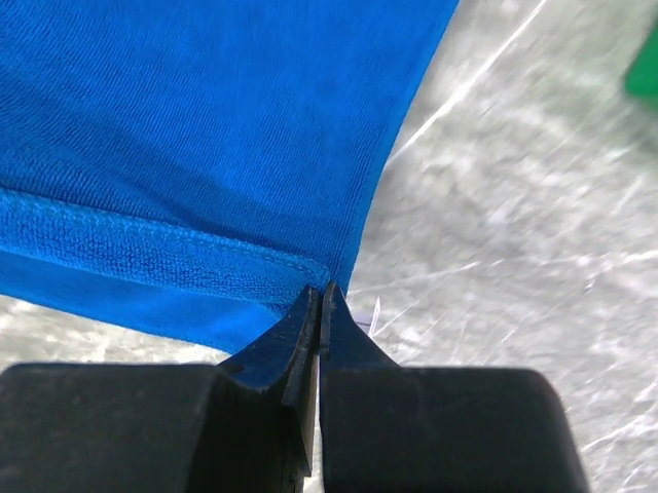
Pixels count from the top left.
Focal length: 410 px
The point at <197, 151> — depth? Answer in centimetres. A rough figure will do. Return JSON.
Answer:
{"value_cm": 17}
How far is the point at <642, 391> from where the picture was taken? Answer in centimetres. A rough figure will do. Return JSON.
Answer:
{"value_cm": 30}
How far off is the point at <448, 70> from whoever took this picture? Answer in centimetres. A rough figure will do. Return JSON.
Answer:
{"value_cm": 20}
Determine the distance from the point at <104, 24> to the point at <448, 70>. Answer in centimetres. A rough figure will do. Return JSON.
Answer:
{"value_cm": 15}
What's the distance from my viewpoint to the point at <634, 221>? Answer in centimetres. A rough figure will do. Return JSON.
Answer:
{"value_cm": 25}
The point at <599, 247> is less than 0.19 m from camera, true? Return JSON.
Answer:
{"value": false}
